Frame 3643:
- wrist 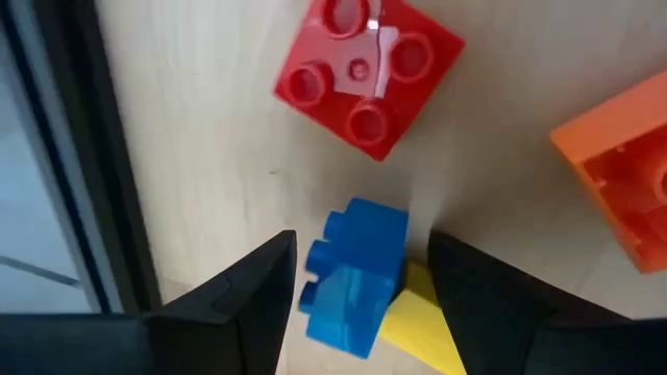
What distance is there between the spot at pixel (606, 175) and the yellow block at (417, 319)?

62 millimetres

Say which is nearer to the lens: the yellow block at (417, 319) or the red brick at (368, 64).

The red brick

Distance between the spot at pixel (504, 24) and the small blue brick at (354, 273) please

68 millimetres

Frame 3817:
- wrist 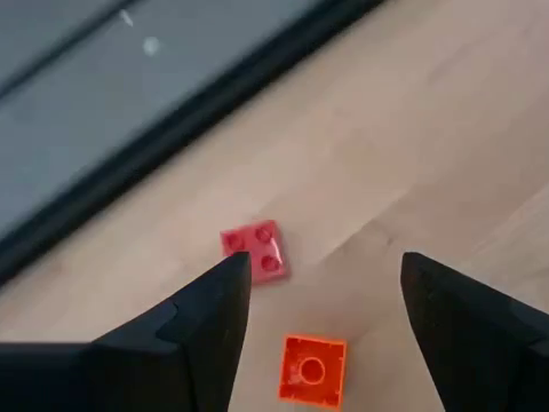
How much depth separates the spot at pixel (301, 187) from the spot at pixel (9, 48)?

864 millimetres

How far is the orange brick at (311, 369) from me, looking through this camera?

185 millimetres

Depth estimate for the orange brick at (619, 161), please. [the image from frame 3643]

64 millimetres

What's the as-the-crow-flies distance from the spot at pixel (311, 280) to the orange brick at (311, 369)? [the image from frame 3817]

49 millimetres

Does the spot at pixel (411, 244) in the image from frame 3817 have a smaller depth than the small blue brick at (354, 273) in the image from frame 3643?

Nope

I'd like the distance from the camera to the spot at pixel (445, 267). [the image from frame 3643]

94 millimetres

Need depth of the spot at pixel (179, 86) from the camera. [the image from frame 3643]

103 millimetres

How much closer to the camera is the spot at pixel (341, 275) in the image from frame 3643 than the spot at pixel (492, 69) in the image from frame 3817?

142 millimetres

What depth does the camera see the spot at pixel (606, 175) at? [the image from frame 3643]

65 millimetres

